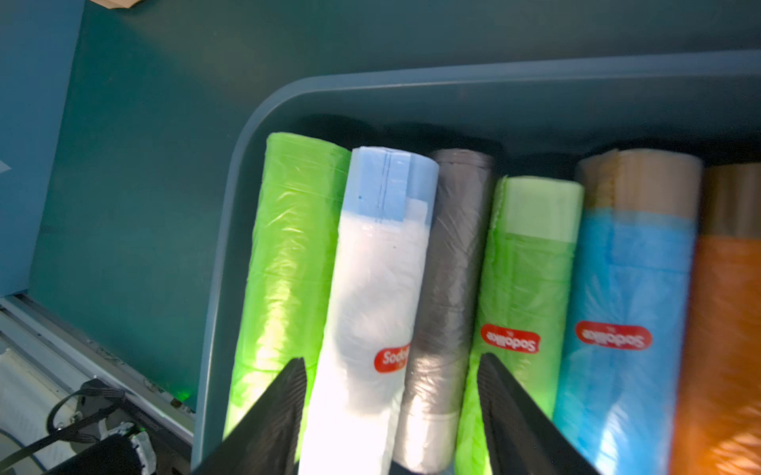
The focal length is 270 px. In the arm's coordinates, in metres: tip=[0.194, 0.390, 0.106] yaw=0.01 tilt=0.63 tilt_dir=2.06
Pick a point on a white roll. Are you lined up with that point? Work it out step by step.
White roll: at (371, 295)
Spot straight below the gripper: (407, 358)
Offset right in the image ≈ -0.013 m
Offset up in the image ≈ 0.025 m
Image right, in the arm's axes = (cos(yaw), sin(yaw)) = (cos(0.01), sin(0.01)) = (1.000, 0.010)
Image up, in the arm's axes = (-sin(yaw), cos(yaw)) = (-0.010, 1.000)
Move = offset right · image right + offset up · image up = -0.013 · (1.000, 0.010) + 0.025 · (-0.010, 1.000) = (-0.013, 0.025) m
New position = tip + move = (0.194, 0.390) + (-0.013, 0.025) = (0.181, 0.415) m
Length of the move = √((-0.013)² + 0.025²) = 0.028 m
Lined up (within 0.02 m)? 0.028 ≥ 0.02, so no
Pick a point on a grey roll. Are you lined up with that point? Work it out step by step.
Grey roll: at (448, 287)
Spot straight below the gripper: (407, 358)
Offset right in the image ≈ 0.016 m
Offset up in the image ≈ 0.026 m
Image right, in the arm's axes = (cos(yaw), sin(yaw)) = (cos(0.01), sin(0.01)) = (1.000, 0.010)
Image up, in the arm's axes = (-sin(yaw), cos(yaw)) = (-0.010, 1.000)
Move = offset right · image right + offset up · image up = 0.016 · (1.000, 0.010) + 0.026 · (-0.010, 1.000) = (0.016, 0.026) m
New position = tip + move = (0.194, 0.390) + (0.016, 0.026) = (0.210, 0.416) m
Length of the move = √(0.016² + 0.026²) = 0.031 m
Lined up (within 0.02 m)? 0.031 ≥ 0.02, so no
